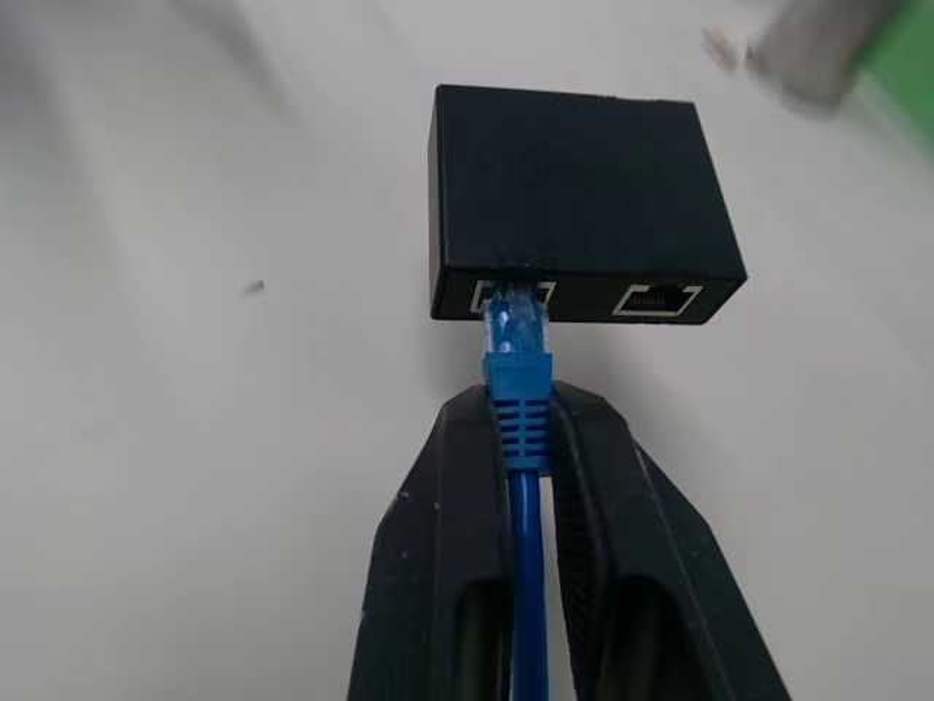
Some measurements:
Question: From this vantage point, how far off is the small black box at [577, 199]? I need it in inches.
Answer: Roughly 4.1 in.

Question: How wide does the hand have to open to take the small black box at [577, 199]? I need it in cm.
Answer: Close to 5.8 cm.

